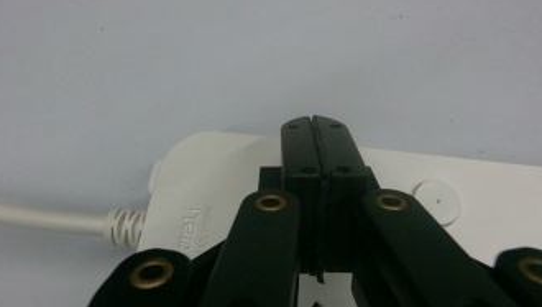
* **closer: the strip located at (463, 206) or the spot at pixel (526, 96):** The strip located at (463, 206).
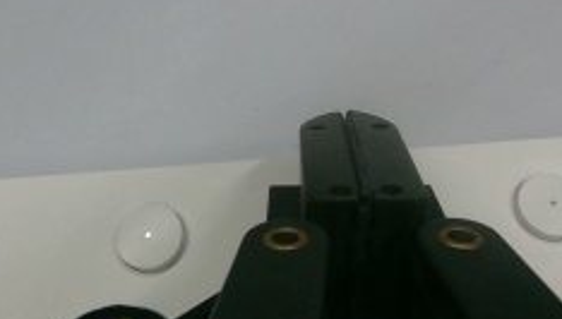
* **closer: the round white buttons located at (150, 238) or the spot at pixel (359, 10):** The round white buttons located at (150, 238).
